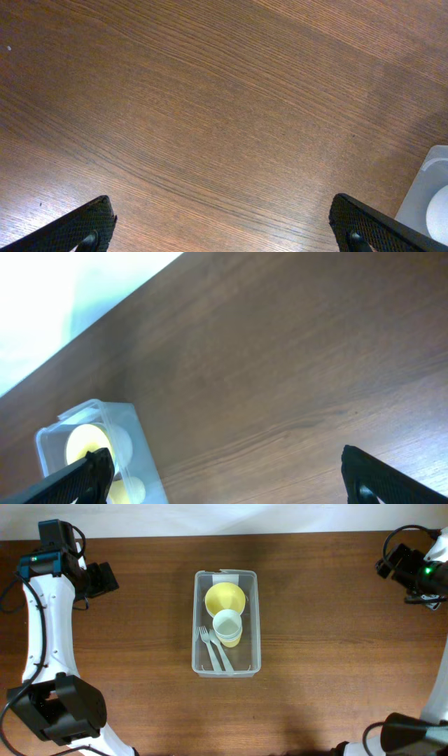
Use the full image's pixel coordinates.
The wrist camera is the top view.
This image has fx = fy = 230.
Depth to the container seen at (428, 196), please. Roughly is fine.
0.30 m
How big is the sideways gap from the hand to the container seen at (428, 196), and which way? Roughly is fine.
right by 0.27 m
